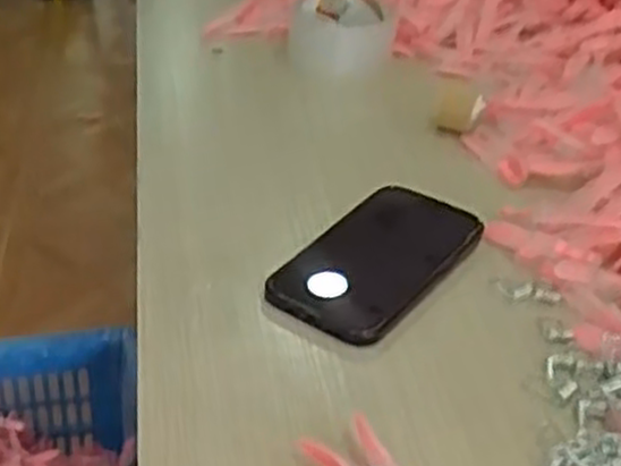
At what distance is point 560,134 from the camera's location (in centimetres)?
69.2

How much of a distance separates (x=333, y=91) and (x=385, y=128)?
0.065 meters

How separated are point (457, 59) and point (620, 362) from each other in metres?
0.413

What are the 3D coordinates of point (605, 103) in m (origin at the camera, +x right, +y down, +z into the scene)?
(0.215, -0.094, 0.711)

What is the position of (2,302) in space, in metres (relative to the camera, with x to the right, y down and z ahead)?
(-0.635, 0.141, 1.705)

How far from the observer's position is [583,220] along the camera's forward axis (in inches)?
23.58

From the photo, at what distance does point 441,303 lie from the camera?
0.534m

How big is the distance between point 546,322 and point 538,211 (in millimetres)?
103

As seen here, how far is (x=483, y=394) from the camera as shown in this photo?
47.3 centimetres

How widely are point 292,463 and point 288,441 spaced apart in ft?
0.050

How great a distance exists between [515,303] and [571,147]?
0.185 m

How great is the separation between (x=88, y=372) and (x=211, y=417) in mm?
577

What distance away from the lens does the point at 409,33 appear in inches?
33.66

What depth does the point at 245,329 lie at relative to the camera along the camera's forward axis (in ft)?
1.629

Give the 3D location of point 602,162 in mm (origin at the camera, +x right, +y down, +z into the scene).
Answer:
(196, -46, 650)

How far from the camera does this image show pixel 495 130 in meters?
0.717

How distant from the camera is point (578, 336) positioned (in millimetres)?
516

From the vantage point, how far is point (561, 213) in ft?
1.988
